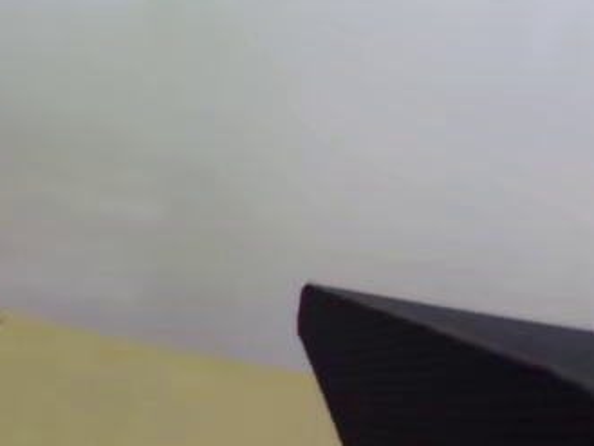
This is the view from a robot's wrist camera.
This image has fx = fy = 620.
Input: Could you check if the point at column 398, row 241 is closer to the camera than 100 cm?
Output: Yep.
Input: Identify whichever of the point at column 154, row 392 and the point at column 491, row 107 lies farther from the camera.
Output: The point at column 491, row 107.
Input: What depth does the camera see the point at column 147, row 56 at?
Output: Roughly 65.0 cm.
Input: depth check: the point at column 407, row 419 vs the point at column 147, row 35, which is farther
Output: The point at column 147, row 35.
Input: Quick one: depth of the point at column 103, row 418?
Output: Roughly 47.9 cm.
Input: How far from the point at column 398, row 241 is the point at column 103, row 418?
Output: Roughly 38.5 cm.
